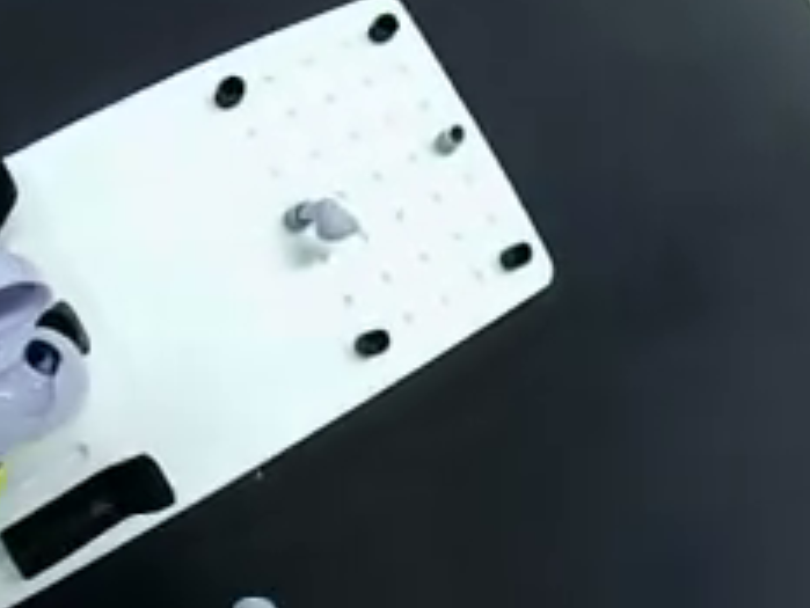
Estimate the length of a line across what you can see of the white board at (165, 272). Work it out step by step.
True span ≈ 15.6 cm
Edges: (81, 124), (271, 456)
Span in the image = √((271 − 81)² + (456 − 124)²) = 383 px
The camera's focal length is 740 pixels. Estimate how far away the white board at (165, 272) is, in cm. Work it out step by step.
Depth = focal length × true span ÷ span in the image = 740 × 15.6 ÷ 383 = 30.1 cm
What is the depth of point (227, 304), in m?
0.290
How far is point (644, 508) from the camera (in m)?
0.341
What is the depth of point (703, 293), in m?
0.359
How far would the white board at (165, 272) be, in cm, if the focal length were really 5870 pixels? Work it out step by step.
Depth = focal length × true span ÷ span in the image = 5870 × 15.6 ÷ 383 = 239.1 cm
